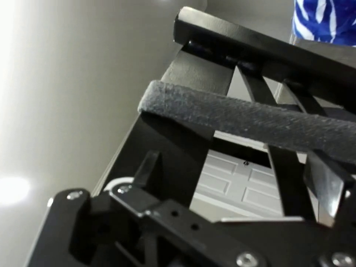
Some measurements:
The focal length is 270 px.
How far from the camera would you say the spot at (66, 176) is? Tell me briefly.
Somewhere near 2.72 meters.
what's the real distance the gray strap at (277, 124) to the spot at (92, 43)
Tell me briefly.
Around 2.69 meters.
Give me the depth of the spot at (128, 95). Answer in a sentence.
That's 3.40 meters.
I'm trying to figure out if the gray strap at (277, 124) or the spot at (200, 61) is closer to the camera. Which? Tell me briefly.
Looks like the gray strap at (277, 124).
